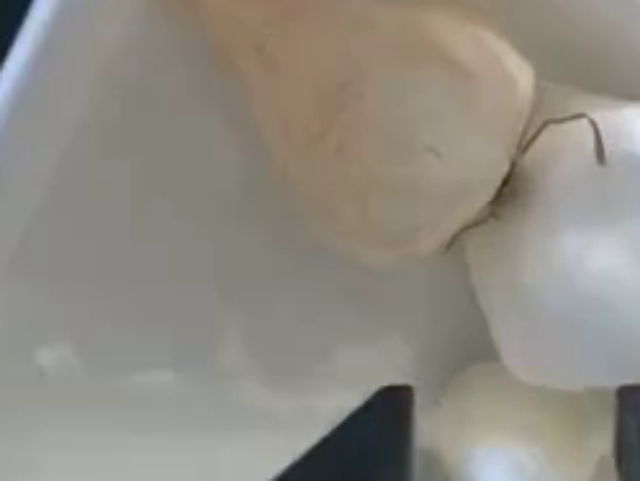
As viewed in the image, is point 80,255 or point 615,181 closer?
point 615,181

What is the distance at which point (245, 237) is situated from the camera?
165 millimetres

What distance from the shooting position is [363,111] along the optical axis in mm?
128

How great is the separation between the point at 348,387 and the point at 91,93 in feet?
0.24

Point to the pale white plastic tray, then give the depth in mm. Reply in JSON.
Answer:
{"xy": [26, 320], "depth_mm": 160}

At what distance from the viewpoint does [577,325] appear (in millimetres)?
133

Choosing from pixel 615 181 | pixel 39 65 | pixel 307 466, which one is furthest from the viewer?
pixel 39 65

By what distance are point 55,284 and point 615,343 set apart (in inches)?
3.94

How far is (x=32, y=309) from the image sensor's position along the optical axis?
160 millimetres

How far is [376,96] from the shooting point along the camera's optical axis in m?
0.13

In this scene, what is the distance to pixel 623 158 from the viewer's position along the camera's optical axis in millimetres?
125

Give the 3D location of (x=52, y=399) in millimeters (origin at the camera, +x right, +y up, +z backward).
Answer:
(-48, -30, -162)

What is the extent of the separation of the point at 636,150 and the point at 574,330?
0.03m

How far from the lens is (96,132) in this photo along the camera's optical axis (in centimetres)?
15.8

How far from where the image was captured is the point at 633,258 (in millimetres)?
128

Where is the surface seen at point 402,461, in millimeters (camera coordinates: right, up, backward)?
(9, -23, -85)

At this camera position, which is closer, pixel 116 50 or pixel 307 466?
pixel 307 466
